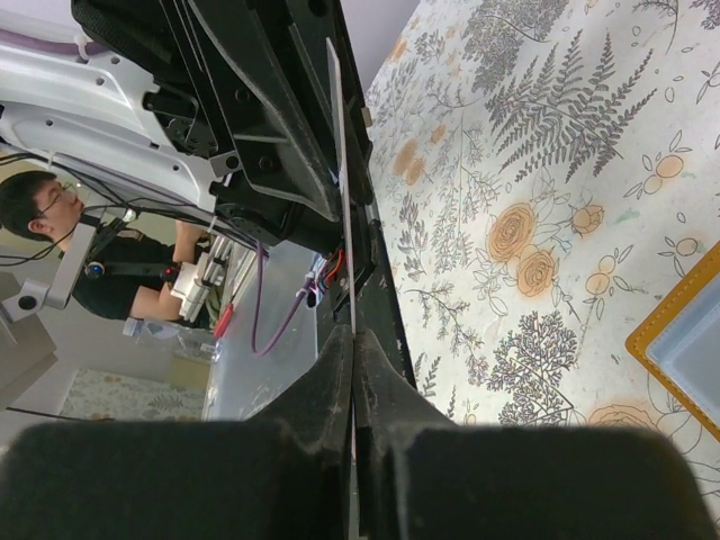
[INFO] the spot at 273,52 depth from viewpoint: 0.192 metres
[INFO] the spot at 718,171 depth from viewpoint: 0.199 metres
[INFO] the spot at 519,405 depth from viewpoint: 0.246 metres
